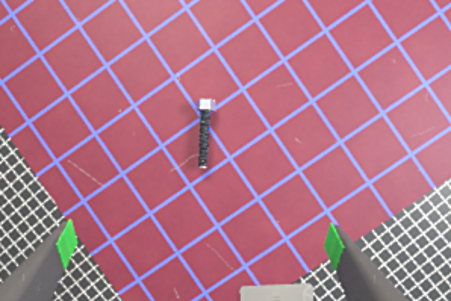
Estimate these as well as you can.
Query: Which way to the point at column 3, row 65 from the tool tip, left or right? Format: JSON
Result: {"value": "left"}
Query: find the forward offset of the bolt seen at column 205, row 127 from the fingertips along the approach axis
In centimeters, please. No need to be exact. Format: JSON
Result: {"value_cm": 11}
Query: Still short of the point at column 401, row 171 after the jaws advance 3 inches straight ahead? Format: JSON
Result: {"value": true}
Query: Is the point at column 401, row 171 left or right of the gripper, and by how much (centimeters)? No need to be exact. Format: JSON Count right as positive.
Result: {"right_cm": 14}
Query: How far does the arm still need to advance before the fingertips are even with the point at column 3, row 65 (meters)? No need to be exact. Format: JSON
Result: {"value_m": 0.15}
